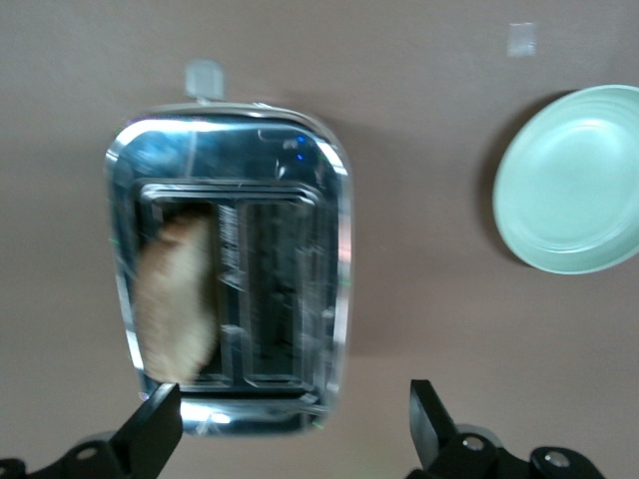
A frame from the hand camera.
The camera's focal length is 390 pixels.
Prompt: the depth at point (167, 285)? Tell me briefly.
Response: Point (167, 285) has a depth from the camera of 218 millimetres.

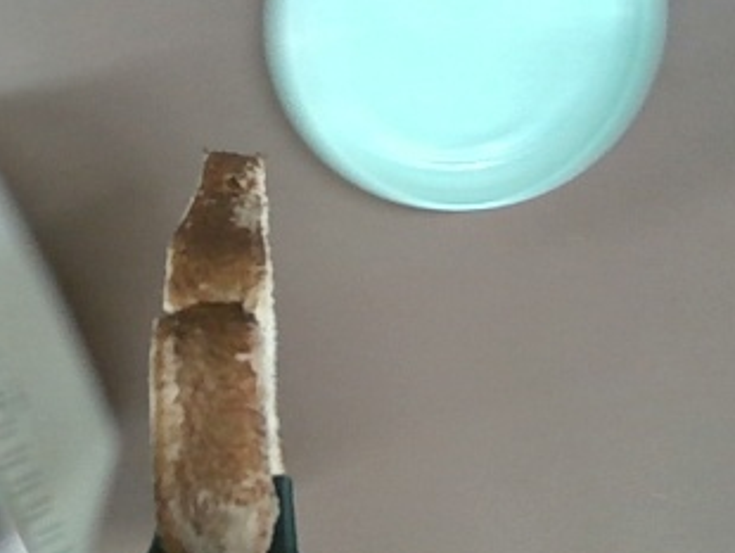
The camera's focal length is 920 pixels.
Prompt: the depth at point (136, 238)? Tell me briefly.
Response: Point (136, 238) has a depth from the camera of 510 millimetres.

